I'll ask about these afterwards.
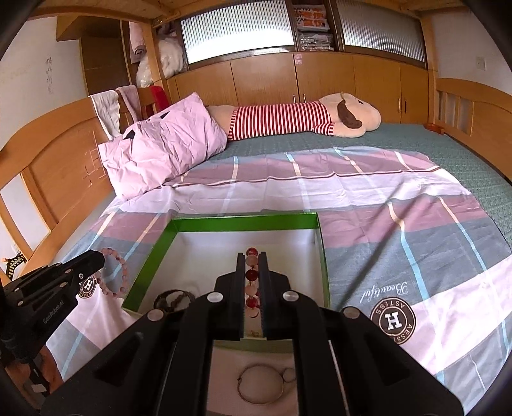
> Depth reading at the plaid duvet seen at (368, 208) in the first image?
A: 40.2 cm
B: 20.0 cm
A
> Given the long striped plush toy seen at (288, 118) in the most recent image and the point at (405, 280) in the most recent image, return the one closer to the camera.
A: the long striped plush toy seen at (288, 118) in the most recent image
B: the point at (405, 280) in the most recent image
B
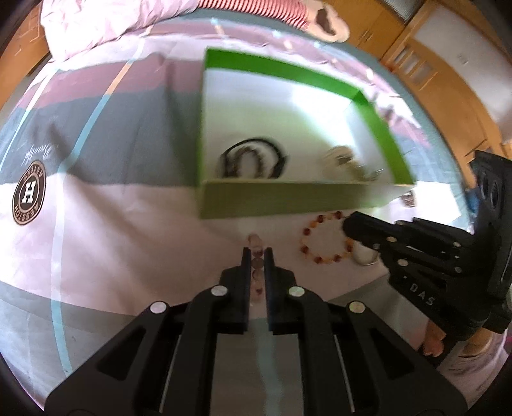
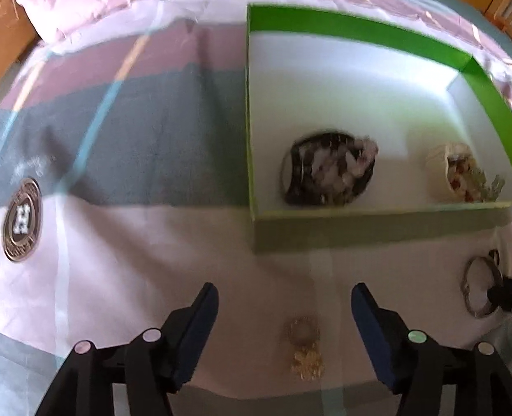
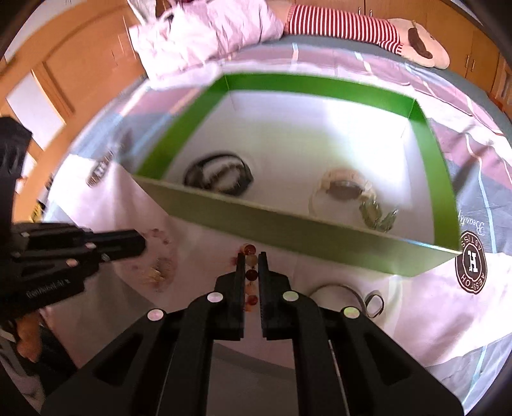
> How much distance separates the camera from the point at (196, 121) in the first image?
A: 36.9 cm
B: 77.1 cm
B
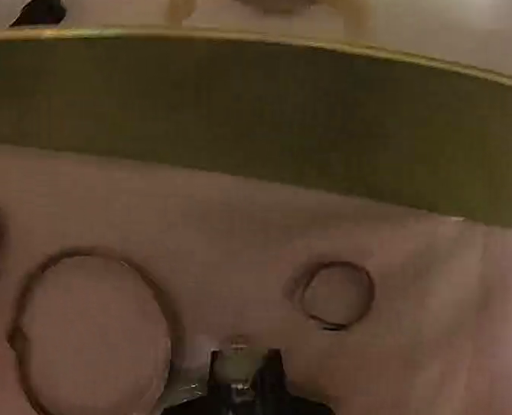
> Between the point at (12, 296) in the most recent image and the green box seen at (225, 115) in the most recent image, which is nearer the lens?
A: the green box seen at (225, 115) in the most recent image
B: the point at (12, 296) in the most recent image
A
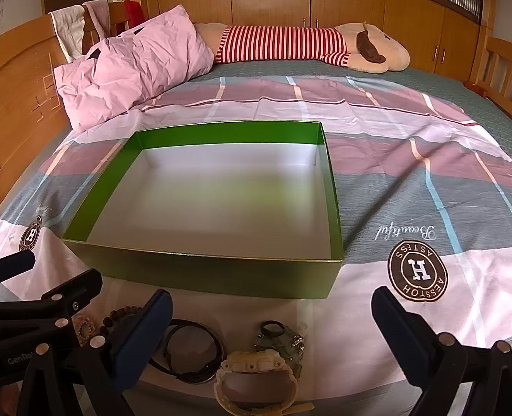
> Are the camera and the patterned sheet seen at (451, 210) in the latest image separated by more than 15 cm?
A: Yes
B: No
A
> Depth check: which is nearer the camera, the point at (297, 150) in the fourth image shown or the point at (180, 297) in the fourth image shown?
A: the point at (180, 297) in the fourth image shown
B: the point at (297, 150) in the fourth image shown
A
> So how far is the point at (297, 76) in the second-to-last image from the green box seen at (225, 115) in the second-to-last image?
2.7 cm
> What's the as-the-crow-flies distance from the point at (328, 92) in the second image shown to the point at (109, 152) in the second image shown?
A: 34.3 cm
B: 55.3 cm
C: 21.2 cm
A
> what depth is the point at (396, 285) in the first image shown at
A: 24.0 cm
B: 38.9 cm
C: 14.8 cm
A
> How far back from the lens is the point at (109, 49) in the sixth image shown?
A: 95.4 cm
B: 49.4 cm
B
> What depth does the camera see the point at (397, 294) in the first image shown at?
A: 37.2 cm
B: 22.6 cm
B
